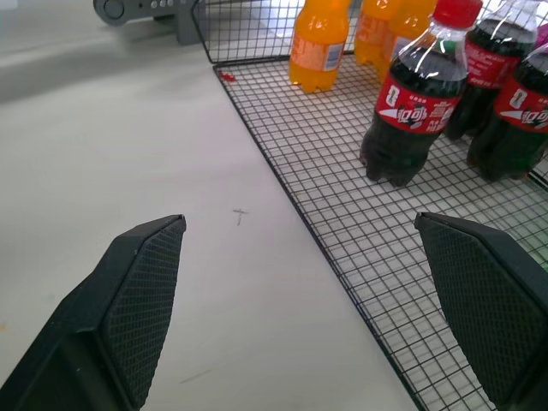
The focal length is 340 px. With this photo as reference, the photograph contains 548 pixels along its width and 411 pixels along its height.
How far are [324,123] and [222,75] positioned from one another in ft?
0.488

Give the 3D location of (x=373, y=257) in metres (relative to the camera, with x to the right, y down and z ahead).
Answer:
(0.081, 0.042, 0.272)

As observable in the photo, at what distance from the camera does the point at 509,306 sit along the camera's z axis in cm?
6.4

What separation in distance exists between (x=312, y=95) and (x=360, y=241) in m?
0.222

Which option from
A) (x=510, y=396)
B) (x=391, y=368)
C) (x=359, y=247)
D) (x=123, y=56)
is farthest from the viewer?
(x=123, y=56)

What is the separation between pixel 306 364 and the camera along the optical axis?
0.211 metres

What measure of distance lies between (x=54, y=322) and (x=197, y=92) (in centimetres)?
37.8

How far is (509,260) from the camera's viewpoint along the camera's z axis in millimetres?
67

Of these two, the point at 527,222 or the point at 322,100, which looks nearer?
the point at 527,222

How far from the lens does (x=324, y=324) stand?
23.0cm

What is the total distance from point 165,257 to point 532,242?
0.337 meters

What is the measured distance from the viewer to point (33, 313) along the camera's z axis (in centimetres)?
21.3

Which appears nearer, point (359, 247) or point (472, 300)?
point (472, 300)

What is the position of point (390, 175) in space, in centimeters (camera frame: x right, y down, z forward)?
(11.2, -2.7, 31.9)

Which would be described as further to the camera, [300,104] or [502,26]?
[300,104]

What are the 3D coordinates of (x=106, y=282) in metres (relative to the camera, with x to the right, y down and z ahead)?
(-0.032, 0.015, 0.064)

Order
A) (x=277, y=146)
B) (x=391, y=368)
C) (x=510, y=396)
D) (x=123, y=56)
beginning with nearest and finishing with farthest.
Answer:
(x=510, y=396) → (x=391, y=368) → (x=277, y=146) → (x=123, y=56)

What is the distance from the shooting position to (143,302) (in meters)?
0.070

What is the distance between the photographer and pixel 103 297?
60mm

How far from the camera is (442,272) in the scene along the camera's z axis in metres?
0.088

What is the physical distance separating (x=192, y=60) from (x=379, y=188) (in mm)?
301

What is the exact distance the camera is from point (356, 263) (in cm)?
26.6

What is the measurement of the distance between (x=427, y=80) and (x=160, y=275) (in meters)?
0.248
